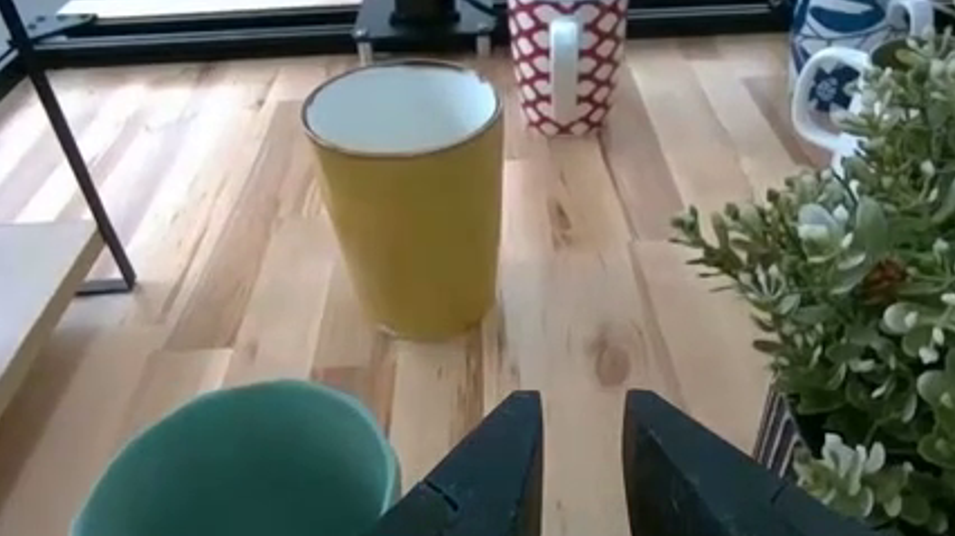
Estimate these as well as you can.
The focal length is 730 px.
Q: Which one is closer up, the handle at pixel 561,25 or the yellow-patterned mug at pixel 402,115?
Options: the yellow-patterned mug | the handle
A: the yellow-patterned mug
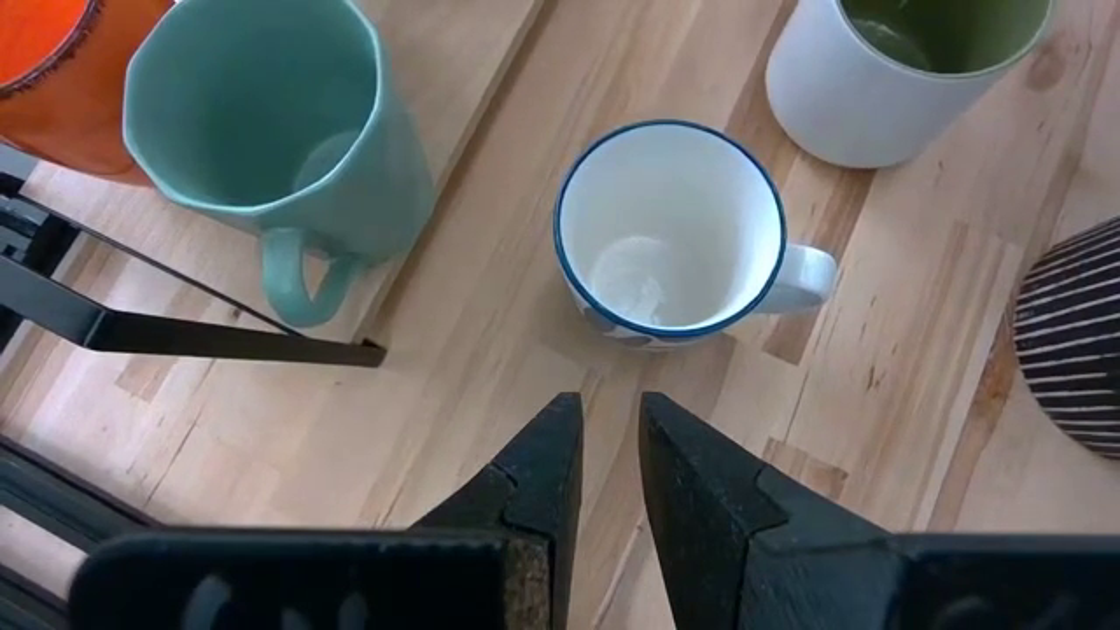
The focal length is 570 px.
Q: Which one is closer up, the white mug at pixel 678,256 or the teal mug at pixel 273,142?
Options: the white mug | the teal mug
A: the teal mug
